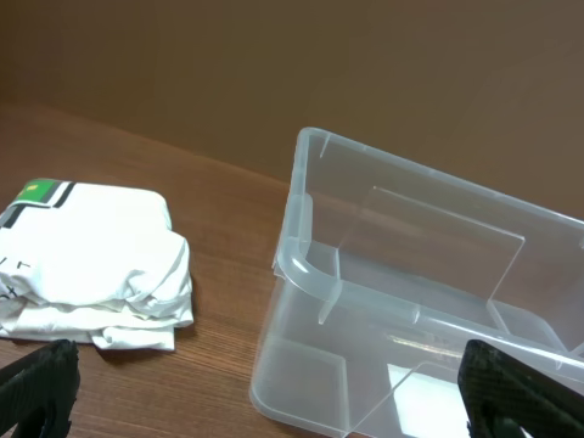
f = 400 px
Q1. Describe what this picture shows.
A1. A folded white cloth item with dark and green markings sits on a brown wood-look surface to the left of a clear plastic bin, with dark gripper fingers at the bottom corners.

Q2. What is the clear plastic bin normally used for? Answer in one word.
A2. Storage

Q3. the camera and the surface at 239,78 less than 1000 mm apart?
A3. Yep

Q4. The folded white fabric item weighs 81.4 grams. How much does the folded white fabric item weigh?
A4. The folded white fabric item weighs 81.4 grams.

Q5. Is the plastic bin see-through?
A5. Yes, it is.

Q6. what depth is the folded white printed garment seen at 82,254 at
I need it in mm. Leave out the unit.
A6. 292

